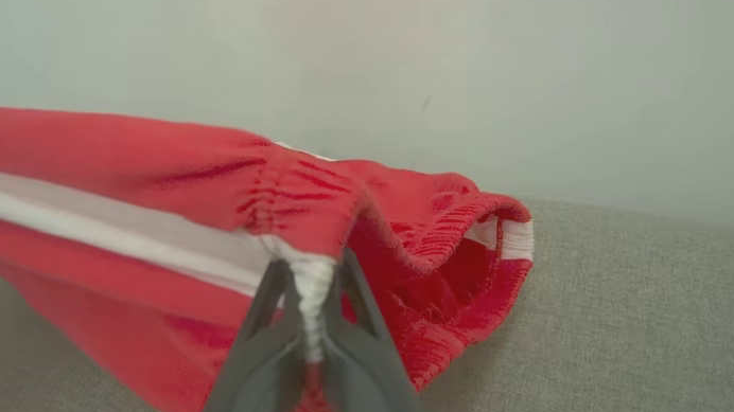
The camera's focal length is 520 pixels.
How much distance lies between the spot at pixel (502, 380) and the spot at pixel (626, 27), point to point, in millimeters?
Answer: Close to 300 mm.
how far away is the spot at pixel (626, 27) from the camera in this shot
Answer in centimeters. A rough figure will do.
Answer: Roughly 40 cm from the viewpoint.
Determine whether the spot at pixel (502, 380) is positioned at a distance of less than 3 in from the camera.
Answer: nope
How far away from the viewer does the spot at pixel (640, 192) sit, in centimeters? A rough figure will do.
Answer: I'd estimate 45 cm.
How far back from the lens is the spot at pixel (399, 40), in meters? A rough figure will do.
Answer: Approximately 0.47 m.
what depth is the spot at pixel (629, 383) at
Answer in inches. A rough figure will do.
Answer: 8 in from the camera.
